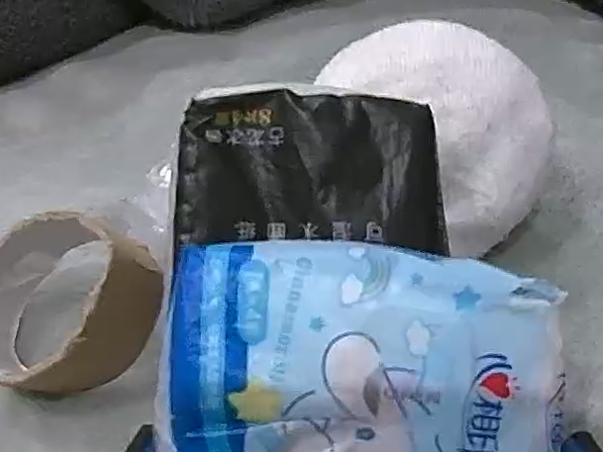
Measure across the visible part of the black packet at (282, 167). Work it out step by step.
True size ≈ 5.3 cm
Endpoints: (177, 164), (437, 173)
Apparent size = √((437 − 177)² + (173 − 164)²) = 260 px
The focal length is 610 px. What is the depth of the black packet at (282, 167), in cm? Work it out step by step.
Distance from the camera = focal length × true size ÷ apparent size = 610 × 5.3 ÷ 260 = 12.4 cm
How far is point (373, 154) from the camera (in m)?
0.121
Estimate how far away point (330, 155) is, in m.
0.120
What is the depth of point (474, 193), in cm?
14.6
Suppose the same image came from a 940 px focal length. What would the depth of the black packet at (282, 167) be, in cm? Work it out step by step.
Distance from the camera = focal length × true size ÷ apparent size = 940 × 5.3 ÷ 260 = 19.2 cm
